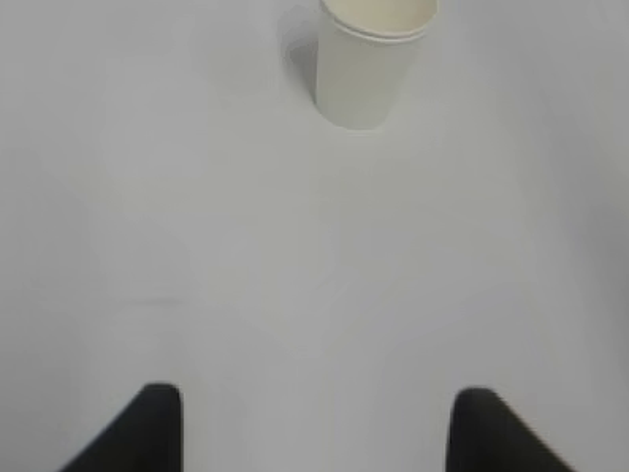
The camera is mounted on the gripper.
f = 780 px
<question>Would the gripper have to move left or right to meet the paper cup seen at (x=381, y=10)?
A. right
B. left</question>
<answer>A</answer>
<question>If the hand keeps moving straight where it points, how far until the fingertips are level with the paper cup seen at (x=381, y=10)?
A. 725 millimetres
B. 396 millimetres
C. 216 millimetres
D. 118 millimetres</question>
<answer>B</answer>
